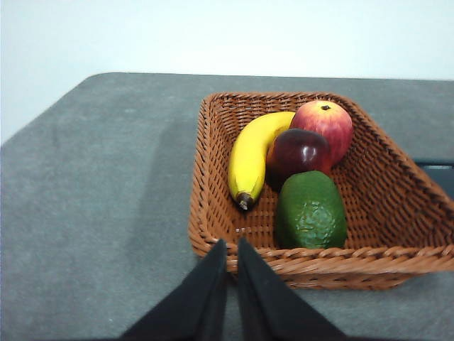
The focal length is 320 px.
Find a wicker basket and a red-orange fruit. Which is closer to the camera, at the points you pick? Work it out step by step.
Wicker basket: at (212, 214), depth ≈ 23.8 cm
Red-orange fruit: at (327, 123), depth ≈ 33.6 cm
Compare the depths: 23.8 < 33.6
Closer to the camera: wicker basket
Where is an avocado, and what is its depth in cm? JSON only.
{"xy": [311, 210], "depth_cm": 23.6}
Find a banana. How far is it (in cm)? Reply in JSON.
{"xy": [252, 155], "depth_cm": 32.1}
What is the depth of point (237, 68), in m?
0.713
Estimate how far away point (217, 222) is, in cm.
24.9
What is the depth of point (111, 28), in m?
0.658
